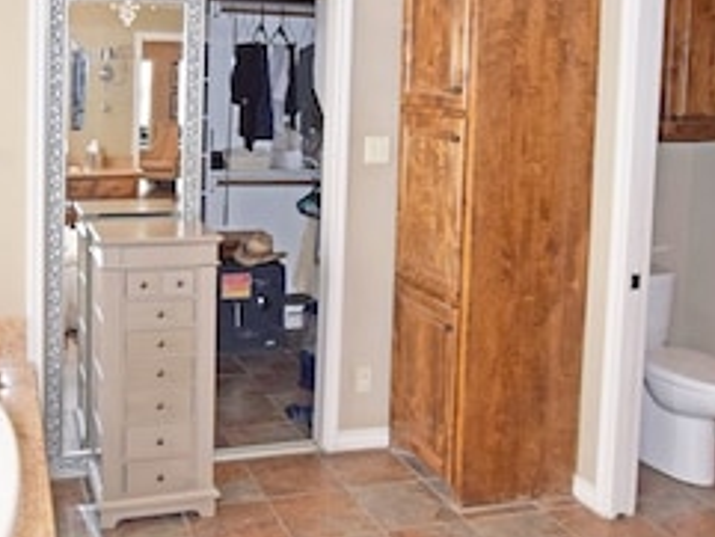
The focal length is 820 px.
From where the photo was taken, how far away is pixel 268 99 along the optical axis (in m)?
4.00

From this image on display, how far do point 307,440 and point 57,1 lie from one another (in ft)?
7.02

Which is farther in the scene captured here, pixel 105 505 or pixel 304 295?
pixel 304 295

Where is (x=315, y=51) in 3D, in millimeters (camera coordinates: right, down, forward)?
(-200, -997, 3673)

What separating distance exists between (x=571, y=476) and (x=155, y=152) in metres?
2.07

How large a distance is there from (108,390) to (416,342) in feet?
4.19

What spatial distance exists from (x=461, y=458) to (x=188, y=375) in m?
1.06

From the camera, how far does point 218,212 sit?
413 cm

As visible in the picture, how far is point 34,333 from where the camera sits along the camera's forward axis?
309 cm

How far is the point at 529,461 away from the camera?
3.46 meters

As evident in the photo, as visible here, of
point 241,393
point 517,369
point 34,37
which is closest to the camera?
point 34,37

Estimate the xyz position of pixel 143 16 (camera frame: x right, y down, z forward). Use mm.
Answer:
(-850, -998, 3059)

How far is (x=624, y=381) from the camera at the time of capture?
3.31 meters

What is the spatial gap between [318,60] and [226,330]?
164 centimetres

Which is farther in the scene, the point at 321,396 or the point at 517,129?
the point at 321,396

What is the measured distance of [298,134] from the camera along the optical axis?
13.6ft

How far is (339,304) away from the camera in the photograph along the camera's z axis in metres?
3.58

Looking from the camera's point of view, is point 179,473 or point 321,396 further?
point 321,396

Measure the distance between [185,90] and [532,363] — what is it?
67.5 inches

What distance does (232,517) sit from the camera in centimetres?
318

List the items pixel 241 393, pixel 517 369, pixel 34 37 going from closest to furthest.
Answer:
pixel 34 37, pixel 517 369, pixel 241 393

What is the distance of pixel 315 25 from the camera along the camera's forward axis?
3.70 meters

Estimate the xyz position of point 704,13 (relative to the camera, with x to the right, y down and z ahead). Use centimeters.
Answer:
(149, -114, 375)
